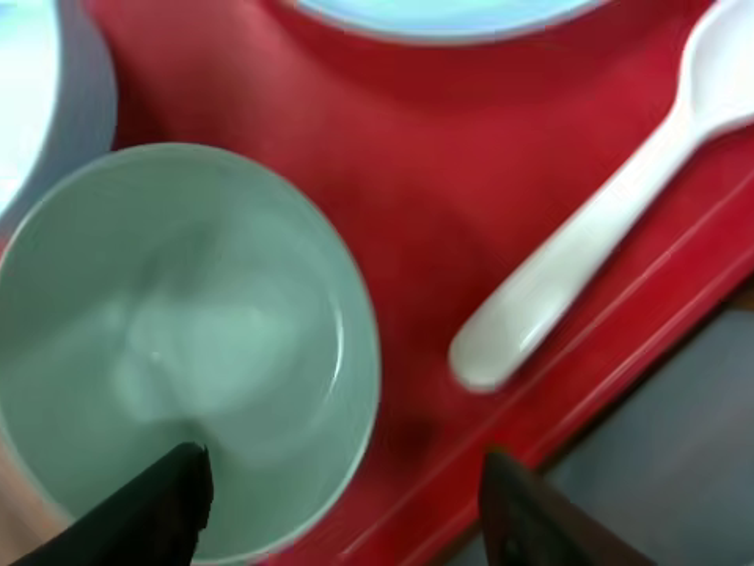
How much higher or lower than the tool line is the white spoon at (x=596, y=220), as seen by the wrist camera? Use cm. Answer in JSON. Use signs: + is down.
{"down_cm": -2.3}
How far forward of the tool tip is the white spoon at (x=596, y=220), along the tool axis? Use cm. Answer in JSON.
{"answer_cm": 7.9}
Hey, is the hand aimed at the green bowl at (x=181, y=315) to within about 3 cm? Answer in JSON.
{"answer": false}
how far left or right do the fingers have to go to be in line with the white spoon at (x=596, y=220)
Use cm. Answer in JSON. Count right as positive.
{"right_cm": 7.9}
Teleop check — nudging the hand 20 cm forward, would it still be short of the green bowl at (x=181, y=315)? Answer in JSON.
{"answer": false}
